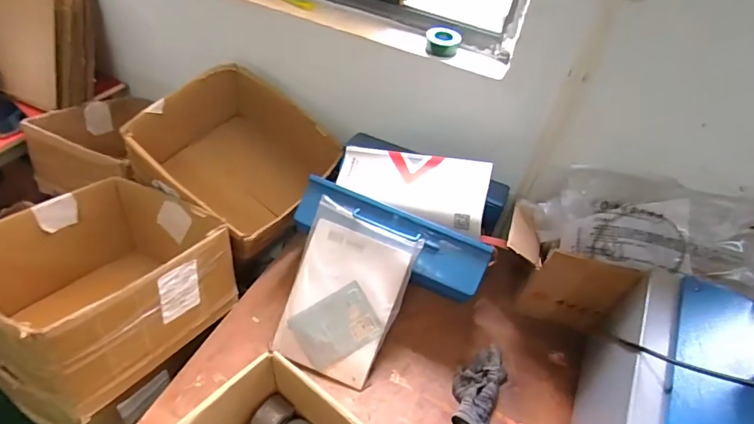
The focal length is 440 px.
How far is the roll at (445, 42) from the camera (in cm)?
79.5
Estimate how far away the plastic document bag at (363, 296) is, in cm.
75.0
